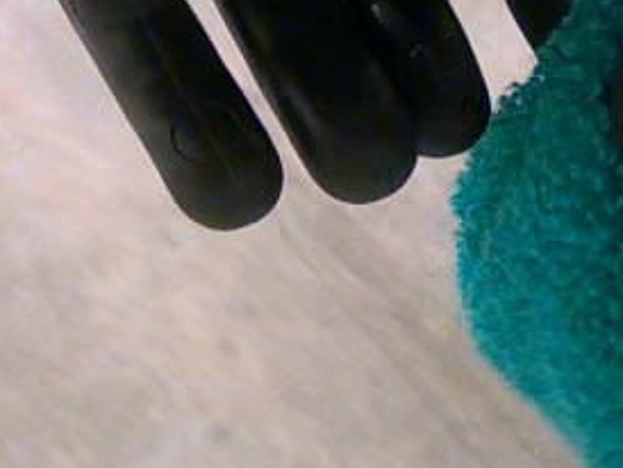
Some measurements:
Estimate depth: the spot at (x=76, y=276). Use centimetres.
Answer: 70.2 centimetres
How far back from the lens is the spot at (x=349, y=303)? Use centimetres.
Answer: 68.3 centimetres
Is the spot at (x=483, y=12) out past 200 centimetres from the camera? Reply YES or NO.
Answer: NO
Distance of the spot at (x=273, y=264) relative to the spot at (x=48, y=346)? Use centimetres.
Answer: 16.9 centimetres
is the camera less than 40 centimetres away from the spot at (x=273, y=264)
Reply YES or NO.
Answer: NO
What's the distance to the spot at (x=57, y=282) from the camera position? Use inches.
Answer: 27.6 inches
